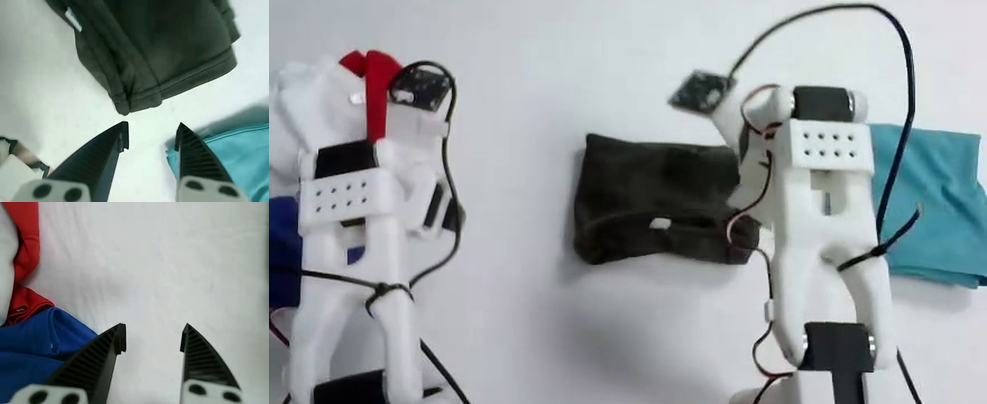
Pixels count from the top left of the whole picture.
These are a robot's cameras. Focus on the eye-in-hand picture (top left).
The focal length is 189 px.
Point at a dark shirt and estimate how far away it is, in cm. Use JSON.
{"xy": [155, 54], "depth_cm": 18.1}
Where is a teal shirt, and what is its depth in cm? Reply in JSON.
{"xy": [226, 147], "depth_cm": 21.6}
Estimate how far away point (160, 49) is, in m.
0.18
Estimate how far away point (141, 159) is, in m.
0.24
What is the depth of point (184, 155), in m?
0.10
